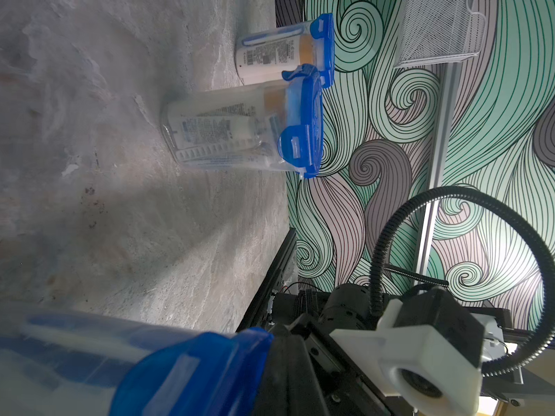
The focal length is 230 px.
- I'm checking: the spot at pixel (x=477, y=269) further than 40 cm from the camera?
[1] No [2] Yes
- [2] Yes
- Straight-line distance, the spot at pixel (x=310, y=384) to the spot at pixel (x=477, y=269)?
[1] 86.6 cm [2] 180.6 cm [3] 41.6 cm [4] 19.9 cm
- [1] 86.6 cm
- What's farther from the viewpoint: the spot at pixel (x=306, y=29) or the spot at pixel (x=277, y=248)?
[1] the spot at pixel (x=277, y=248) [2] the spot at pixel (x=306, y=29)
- [1] the spot at pixel (x=277, y=248)
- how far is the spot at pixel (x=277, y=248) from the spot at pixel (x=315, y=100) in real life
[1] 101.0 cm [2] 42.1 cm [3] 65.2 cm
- [2] 42.1 cm
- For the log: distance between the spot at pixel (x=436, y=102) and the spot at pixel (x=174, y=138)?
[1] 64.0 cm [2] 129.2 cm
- [1] 64.0 cm
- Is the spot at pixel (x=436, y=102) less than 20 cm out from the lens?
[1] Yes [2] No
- [2] No
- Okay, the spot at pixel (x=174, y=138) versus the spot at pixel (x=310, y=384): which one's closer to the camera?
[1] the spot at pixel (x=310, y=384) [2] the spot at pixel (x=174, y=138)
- [1] the spot at pixel (x=310, y=384)
